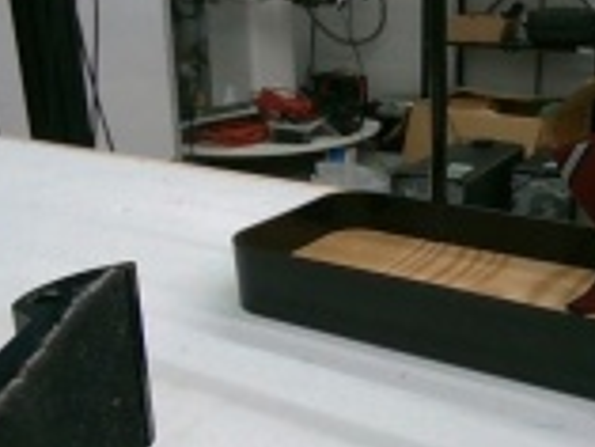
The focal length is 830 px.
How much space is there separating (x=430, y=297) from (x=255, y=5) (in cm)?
287.7

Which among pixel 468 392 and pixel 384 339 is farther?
pixel 384 339

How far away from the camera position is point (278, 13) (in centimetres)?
315.0

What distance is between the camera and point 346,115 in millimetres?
3209

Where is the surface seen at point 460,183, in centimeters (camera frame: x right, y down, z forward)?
(32.8, -7.9, 163.1)

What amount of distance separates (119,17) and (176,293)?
2259 millimetres

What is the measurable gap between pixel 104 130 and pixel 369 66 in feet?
6.653

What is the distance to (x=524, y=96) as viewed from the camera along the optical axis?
3136mm

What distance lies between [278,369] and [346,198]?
13.6cm

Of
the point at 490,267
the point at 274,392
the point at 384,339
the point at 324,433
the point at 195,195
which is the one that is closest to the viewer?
the point at 324,433

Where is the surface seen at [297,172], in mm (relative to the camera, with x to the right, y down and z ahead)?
(8, -179, 2976)

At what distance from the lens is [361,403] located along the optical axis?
0.277m

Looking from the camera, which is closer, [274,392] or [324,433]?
[324,433]

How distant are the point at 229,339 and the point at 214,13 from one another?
292.4 cm

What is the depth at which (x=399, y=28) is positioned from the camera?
3316 mm

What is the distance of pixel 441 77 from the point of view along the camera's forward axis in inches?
14.81

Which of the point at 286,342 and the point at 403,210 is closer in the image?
the point at 286,342

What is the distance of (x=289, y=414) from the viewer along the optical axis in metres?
0.273

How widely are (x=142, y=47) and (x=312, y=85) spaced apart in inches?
40.30

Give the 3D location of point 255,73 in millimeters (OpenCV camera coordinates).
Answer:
(-143, -548, 3118)

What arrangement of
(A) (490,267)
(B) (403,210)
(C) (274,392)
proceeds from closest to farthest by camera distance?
(C) (274,392)
(A) (490,267)
(B) (403,210)

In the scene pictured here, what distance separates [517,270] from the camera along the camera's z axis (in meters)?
0.359

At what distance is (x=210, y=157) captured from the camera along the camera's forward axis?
296.6cm
